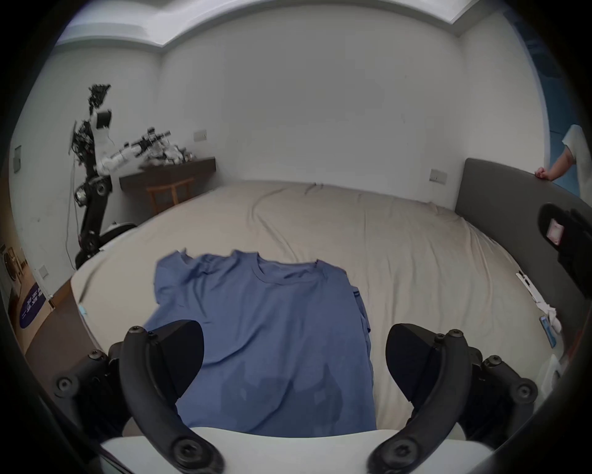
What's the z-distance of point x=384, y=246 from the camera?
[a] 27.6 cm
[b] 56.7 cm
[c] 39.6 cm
b
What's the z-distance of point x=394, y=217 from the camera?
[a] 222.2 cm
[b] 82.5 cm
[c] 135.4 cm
b
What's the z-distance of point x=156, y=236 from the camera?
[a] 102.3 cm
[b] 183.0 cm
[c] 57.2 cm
c
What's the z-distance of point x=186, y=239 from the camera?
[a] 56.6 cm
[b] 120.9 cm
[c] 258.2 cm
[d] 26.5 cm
a
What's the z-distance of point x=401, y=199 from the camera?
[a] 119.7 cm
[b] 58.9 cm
a
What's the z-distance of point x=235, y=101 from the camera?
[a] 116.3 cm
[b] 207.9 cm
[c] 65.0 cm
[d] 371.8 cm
a
